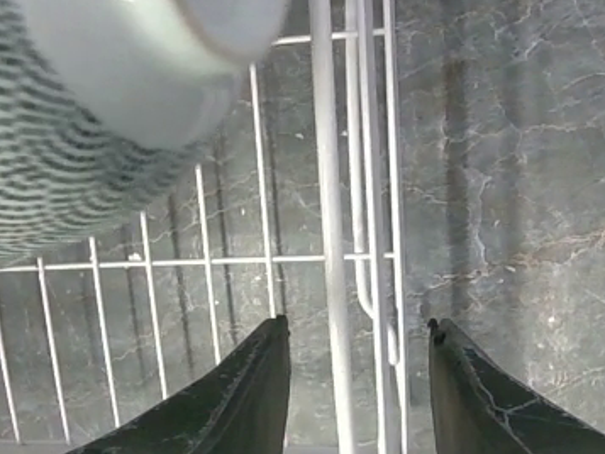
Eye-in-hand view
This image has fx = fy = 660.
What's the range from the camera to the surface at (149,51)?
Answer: Approximately 10.1 cm.
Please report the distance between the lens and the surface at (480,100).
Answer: Approximately 28.3 cm.
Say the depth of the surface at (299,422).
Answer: Approximately 33.0 cm.
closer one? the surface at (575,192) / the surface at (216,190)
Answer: The surface at (575,192).
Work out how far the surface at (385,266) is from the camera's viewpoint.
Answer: Approximately 30.0 cm.
